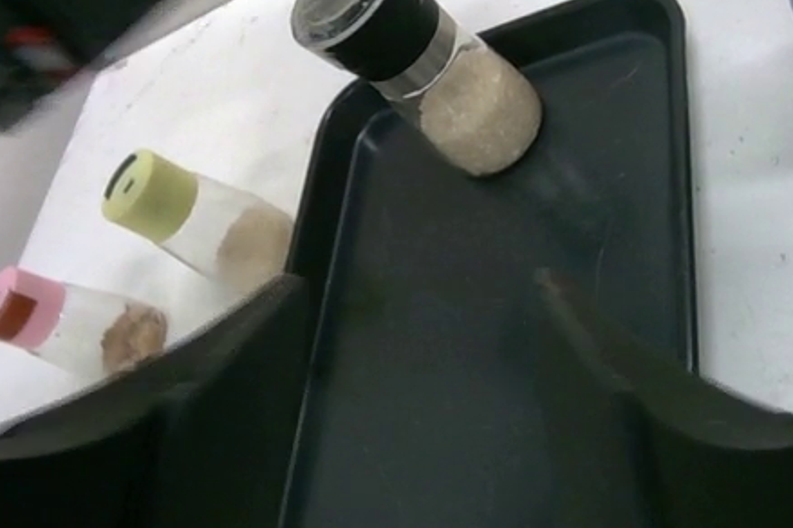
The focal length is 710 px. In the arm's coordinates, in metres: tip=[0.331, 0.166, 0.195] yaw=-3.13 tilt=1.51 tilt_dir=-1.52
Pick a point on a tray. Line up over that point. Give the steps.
Tray: pixel (419, 505)
Spot straight below the gripper: (706, 468)
Error right in the image ≈ -0.132 m
Error up in the image ≈ 0.006 m (as if seen from straight overhead; perspective puts the point's pixel below the landing spot)
Image right, in the arm's axes = (cos(yaw), sin(yaw)) = (cos(-3.13), sin(-3.13)) = (-1.000, -0.012)
Image up, in the arm's axes = (-sin(yaw), cos(yaw)) = (0.012, -1.000)
Move = error right × image right + error up × image up = -0.132 × (-1.000, -0.012) + 0.006 × (0.012, -1.000) = (0.132, -0.004) m
Target = tip + move = (0.331, 0.166) + (0.132, -0.004) = (0.463, 0.162) m
Distance to move = √(0.132² + (-0.004)²) = 0.132 m
Lined up before moving (within 0.02 m)? 0.132 ≥ 0.02, so no
